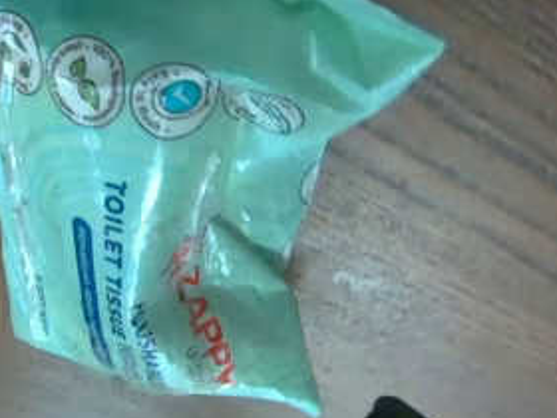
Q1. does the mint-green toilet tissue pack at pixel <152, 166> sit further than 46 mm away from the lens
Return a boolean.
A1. true

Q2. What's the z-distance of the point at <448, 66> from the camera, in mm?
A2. Estimated at 139 mm.

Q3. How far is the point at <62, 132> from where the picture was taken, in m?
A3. About 0.102 m.

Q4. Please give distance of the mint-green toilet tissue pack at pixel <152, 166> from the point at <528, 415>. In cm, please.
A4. About 15.9 cm apart.

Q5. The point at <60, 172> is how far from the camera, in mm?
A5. It's about 108 mm away.

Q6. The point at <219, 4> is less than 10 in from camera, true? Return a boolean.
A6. true

